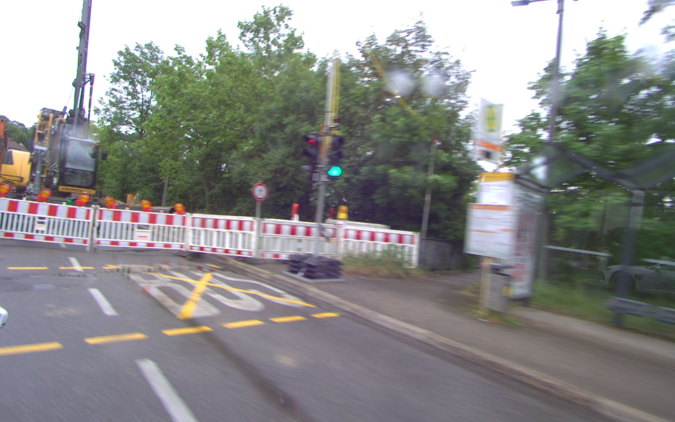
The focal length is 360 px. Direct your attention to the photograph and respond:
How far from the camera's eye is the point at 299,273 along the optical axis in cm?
768

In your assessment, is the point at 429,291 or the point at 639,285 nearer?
the point at 429,291

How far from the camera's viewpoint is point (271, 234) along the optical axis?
9.04 m

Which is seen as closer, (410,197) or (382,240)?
(382,240)

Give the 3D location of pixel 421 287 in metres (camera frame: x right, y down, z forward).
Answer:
(1.93, 1.70, 8.14)

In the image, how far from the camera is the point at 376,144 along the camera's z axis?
10473mm

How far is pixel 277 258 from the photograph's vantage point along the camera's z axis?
910cm

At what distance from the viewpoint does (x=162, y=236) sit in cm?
1363

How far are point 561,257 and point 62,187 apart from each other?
16.0 meters

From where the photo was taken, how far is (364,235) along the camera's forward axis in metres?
9.78

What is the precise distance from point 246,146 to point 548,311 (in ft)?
42.5

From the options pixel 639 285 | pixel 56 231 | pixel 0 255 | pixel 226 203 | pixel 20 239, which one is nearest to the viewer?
pixel 0 255

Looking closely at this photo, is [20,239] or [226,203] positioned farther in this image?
[226,203]

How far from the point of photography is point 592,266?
9.54 meters

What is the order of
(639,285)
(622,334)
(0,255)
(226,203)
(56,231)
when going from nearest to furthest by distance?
(622,334), (0,255), (639,285), (56,231), (226,203)

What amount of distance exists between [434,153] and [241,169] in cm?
887

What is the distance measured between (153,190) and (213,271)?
72.1 ft

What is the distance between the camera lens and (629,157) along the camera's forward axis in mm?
8390

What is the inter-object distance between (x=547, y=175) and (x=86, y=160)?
15807 mm

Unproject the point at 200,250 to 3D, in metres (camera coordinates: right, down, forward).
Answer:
(-3.64, 1.01, 9.51)

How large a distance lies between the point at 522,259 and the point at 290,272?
4.69 meters

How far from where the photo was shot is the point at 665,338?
223 inches

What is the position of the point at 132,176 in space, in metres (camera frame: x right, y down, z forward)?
(-18.43, -2.94, 32.38)
